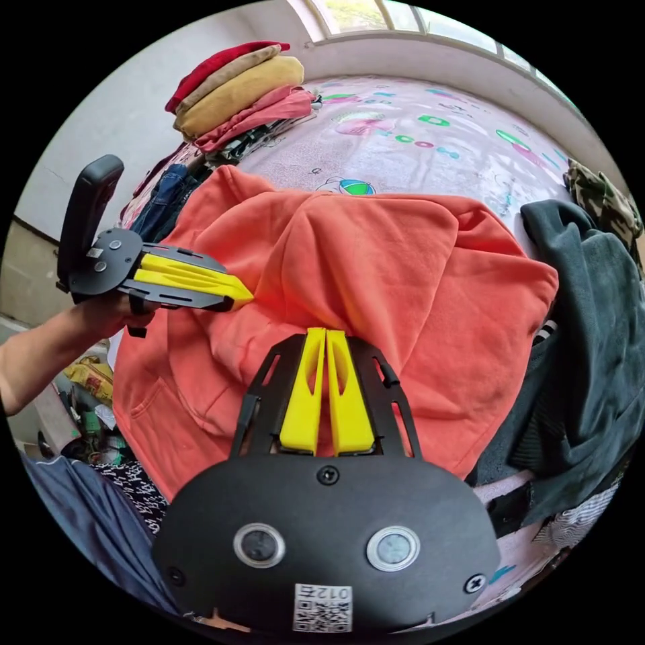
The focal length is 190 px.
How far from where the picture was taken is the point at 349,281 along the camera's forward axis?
0.157 meters

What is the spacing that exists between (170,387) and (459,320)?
0.441 meters

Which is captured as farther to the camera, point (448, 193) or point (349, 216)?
point (448, 193)

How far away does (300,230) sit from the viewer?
163mm

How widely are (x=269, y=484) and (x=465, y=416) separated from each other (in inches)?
7.48

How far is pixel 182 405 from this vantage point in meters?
0.248

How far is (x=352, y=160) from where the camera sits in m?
0.298

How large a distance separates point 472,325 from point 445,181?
28.7cm

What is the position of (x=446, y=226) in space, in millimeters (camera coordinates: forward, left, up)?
(163, -134, 112)

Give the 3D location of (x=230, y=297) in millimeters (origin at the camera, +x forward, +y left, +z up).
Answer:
(179, 98, 33)

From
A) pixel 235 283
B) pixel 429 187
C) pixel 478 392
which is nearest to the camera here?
pixel 478 392

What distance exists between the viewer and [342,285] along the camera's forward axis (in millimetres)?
161

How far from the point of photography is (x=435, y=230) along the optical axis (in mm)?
166

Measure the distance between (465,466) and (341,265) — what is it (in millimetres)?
235

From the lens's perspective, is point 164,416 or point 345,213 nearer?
point 345,213

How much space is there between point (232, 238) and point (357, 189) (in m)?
0.226

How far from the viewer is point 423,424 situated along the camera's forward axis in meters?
0.154

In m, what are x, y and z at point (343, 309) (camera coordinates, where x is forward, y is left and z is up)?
(0.165, -0.017, 0.017)

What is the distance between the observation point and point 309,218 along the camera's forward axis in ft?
0.530

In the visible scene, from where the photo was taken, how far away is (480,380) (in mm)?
142

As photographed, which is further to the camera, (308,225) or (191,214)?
(191,214)

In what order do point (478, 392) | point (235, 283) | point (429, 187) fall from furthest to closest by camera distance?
point (429, 187) > point (235, 283) > point (478, 392)

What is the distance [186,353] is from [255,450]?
22.9 centimetres
